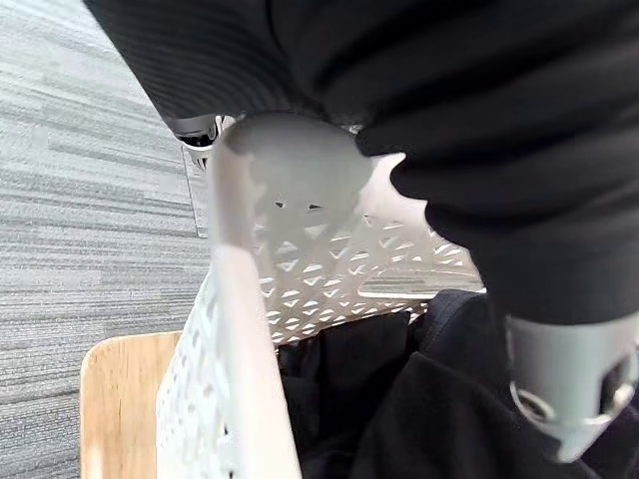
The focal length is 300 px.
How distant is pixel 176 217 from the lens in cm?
91.6

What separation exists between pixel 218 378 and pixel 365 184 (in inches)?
3.10

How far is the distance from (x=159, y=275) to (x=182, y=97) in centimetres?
87.3

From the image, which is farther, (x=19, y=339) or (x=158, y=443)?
(x=19, y=339)

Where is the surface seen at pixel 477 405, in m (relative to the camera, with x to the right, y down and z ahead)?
(0.087, 0.090, 0.173)

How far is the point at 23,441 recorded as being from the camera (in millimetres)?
586

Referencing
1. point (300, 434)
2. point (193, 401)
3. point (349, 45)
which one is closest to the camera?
point (349, 45)

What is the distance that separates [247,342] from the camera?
0.253 feet

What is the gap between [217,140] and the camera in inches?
3.04

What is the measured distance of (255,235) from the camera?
9.3cm

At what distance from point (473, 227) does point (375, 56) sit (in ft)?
0.150

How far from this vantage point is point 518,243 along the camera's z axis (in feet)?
0.222

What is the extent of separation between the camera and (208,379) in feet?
0.312

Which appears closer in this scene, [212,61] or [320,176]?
[212,61]

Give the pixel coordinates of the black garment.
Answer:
(429,420)

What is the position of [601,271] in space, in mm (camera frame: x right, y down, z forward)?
(59, 5, 64)

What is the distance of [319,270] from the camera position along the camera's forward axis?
0.526 feet

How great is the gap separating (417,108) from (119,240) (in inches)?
37.85
